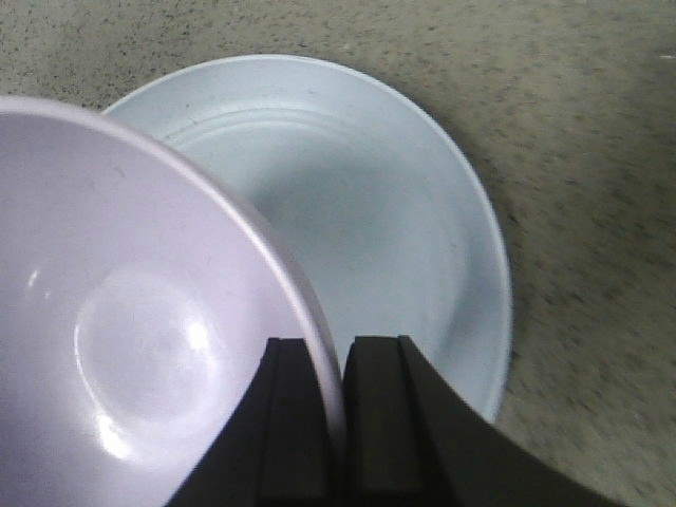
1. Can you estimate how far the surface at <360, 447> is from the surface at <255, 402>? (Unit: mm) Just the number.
19
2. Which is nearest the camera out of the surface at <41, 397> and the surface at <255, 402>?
surface at <255, 402>
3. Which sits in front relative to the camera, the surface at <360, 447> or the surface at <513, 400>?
surface at <360, 447>
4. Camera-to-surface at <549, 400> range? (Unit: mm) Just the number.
203
